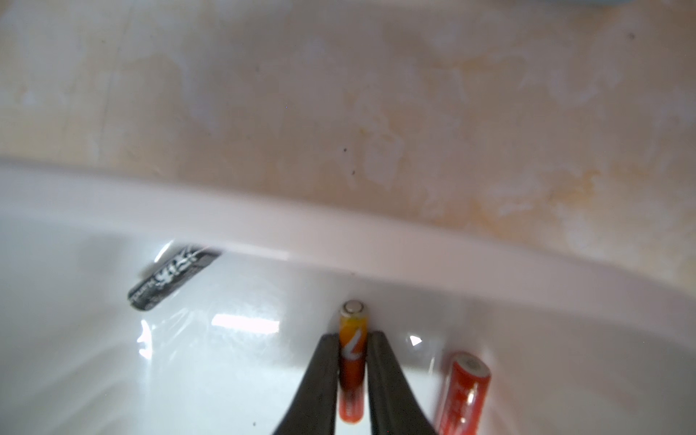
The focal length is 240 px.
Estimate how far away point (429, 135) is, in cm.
8.6
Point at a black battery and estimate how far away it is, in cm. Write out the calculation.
Location: (172, 279)
Edge pixels: (131, 305), (207, 247)
Size in the image = √((207 − 131)² + (305 − 247)²) = 96 px
Actual size ≈ 3.2 cm
Depth = focal length × actual size ÷ size in the image = 240 × 3.2 ÷ 96 = 8.0 cm
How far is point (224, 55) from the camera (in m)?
0.082
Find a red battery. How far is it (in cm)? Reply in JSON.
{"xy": [465, 392], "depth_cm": 8.7}
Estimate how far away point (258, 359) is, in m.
0.099
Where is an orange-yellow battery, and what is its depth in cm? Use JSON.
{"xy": [352, 361], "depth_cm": 8.5}
